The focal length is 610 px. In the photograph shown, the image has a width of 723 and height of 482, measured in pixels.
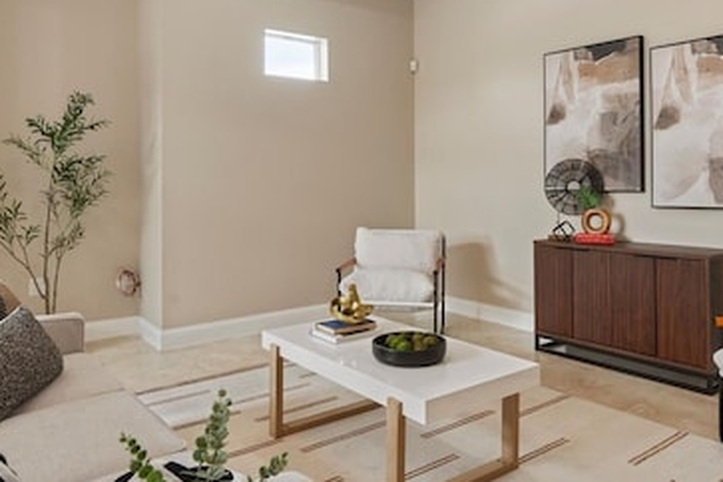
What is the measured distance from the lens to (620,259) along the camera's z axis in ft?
11.7

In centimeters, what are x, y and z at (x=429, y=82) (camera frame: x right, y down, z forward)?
(64, -146, 541)

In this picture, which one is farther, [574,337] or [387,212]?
[387,212]

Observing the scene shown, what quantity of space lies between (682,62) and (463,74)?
1.98 metres

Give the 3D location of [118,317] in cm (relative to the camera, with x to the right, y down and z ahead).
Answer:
(-178, 54, 488)

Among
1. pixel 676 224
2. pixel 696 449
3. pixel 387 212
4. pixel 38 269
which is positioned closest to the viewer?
pixel 696 449

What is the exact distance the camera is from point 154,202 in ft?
14.9

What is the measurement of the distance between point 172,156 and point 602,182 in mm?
3026

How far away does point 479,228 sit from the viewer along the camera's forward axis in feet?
16.5

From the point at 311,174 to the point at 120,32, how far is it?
1791 mm

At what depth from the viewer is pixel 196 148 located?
4.53 metres

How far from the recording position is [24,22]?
4.38 m

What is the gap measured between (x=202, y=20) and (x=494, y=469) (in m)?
3.62

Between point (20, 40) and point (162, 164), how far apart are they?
1.28 metres

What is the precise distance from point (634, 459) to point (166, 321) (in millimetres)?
3163

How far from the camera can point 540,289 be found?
4.09 meters

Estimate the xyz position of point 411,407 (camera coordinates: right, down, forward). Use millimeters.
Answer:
(187, 571, 2186)

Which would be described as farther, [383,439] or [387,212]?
[387,212]

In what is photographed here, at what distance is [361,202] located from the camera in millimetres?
5355

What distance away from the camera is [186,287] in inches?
179

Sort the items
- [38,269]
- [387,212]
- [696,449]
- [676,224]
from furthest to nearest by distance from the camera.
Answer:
[387,212] > [38,269] > [676,224] > [696,449]

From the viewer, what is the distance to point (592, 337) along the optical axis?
12.3ft

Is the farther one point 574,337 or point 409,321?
point 409,321
